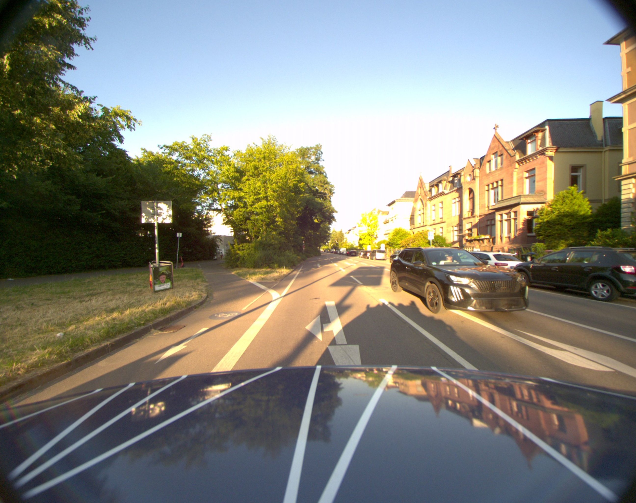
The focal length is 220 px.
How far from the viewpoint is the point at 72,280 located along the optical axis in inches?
485

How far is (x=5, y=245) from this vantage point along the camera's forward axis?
1152 centimetres

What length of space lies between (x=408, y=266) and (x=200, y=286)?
28.5 feet

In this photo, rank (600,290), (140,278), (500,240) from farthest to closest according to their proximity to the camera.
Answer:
(500,240) → (140,278) → (600,290)

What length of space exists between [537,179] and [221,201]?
28081 mm

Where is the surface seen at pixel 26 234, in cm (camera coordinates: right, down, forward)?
(-1649, -106, 1256)

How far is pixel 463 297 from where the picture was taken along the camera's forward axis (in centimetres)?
441

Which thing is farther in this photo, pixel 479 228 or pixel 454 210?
pixel 454 210

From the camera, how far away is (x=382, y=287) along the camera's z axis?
9.47m

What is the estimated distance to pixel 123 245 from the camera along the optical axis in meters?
17.9

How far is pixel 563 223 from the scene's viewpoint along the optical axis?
53.3 feet

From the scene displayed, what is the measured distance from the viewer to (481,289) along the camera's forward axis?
4419mm

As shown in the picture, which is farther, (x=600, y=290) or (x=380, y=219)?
(x=380, y=219)

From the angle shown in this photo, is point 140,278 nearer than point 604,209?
Yes

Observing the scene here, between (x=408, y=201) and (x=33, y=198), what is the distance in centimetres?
5823

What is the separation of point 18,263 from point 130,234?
23.9ft

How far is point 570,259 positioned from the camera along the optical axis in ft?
24.4

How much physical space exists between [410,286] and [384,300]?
1.23 meters

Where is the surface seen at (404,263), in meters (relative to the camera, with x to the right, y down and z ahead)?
(2.70, 0.30, 7.12)

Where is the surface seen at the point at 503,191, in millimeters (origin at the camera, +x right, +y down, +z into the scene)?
(19936, -6789, 24163)

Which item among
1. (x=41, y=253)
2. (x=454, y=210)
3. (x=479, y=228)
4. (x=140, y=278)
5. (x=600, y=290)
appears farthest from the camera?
(x=454, y=210)

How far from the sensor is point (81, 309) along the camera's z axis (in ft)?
20.1

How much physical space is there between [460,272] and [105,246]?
2275cm
